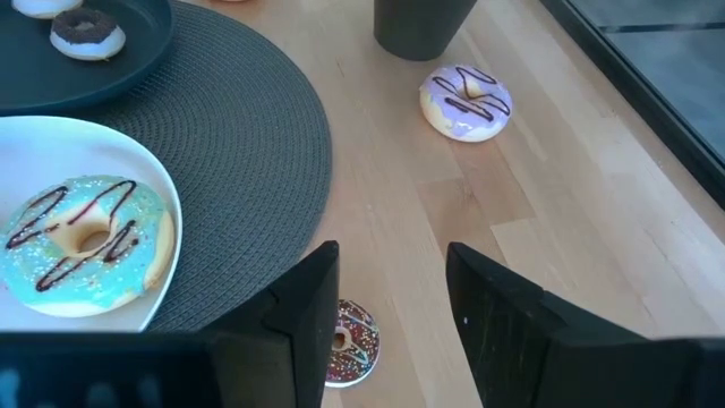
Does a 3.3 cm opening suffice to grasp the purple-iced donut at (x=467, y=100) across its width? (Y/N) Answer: N
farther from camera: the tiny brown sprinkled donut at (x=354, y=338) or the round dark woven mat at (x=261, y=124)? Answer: the round dark woven mat
